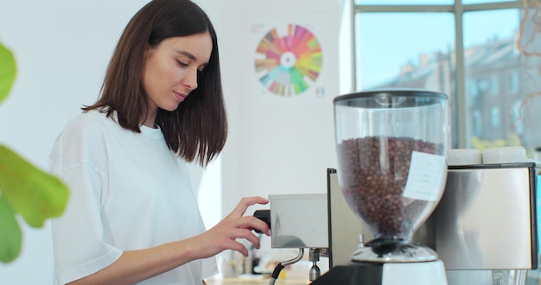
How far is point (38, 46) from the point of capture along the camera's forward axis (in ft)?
6.20

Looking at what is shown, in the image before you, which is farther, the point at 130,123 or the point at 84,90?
the point at 84,90

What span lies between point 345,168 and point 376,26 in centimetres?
400

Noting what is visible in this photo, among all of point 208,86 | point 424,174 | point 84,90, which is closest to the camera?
point 424,174

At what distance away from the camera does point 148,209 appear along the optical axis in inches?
54.8

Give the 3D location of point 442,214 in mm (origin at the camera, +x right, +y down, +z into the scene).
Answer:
(299, 126, 1128)

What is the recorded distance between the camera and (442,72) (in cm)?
481

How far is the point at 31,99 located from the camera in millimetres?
1854

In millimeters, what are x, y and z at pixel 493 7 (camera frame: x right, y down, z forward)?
(1626, -988, 4727)

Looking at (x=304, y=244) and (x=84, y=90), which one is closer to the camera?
(x=304, y=244)

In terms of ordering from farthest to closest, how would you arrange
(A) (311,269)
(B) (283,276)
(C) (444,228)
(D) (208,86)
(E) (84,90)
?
1. (B) (283,276)
2. (E) (84,90)
3. (D) (208,86)
4. (A) (311,269)
5. (C) (444,228)

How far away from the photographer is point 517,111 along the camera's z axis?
471cm

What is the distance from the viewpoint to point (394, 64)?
4.80 meters

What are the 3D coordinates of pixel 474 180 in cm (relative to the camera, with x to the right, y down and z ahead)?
(35, 7, 112)

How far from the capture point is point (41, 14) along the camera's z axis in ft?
6.26

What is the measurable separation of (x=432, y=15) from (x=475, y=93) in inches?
25.9

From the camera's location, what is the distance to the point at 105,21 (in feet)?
7.63

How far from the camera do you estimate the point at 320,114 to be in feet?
13.3

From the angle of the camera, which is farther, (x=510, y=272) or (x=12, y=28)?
(x=12, y=28)

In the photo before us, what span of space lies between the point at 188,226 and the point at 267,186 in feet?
8.51

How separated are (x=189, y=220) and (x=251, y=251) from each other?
7.53 ft

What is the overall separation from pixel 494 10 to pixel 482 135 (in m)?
0.92

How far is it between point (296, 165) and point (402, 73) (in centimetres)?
129
